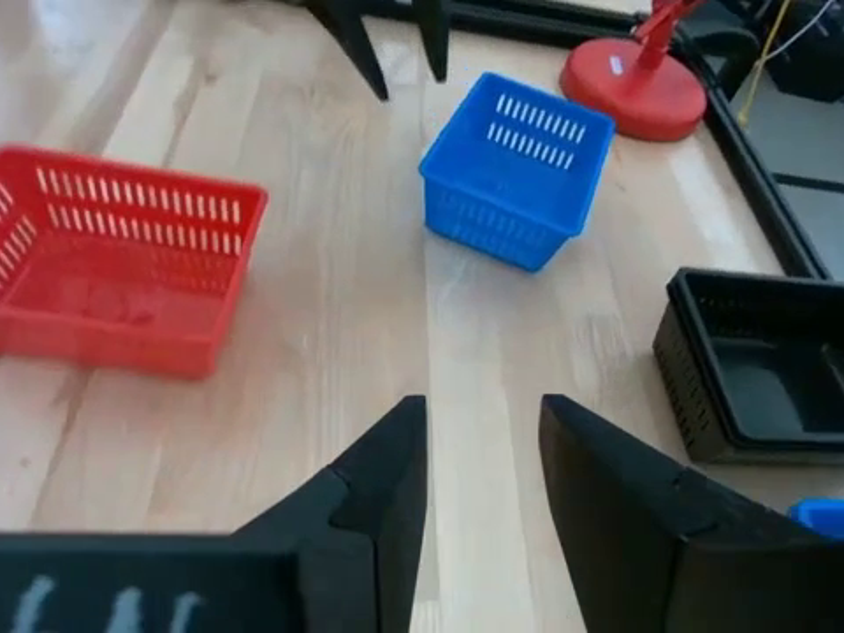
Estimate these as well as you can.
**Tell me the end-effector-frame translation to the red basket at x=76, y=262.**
left by 0.225 meters, down by 0.031 meters, forward by 0.238 meters

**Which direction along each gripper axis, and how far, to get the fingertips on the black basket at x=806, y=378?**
right by 0.244 meters, down by 0.114 meters, forward by 0.247 meters

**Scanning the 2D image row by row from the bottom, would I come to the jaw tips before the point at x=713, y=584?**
no

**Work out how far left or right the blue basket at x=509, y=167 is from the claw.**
right by 0.057 meters

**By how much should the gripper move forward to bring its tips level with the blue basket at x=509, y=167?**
about 0.399 meters

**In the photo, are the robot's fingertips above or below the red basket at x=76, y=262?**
below

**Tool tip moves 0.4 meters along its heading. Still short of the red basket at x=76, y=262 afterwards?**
no

